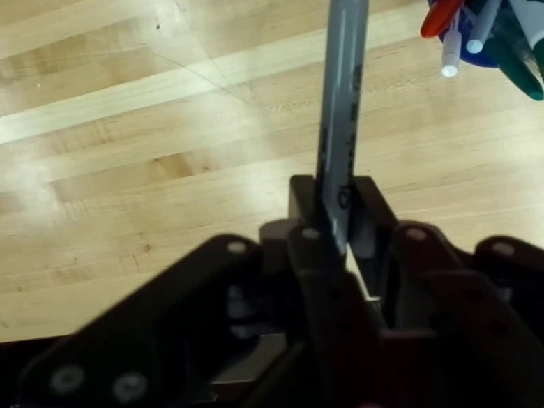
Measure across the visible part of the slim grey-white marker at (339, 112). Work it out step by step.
Actual span: about 1.1 cm
Edge pixels: (320, 111), (358, 114)
Span in pixels = sqrt((358 - 320)^2 + (114 - 111)^2) = 38 px
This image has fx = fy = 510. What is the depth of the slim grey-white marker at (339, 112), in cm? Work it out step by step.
Distance = focal length * actual span / span in pixels = 510 * 1.1 / 38 = 14.8 cm
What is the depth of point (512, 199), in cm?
45.4
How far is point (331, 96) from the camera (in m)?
0.148
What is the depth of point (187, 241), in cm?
53.0
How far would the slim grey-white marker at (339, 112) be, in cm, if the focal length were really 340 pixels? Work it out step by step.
Distance = focal length * actual span / span in pixels = 340 * 1.1 / 38 = 9.8 cm
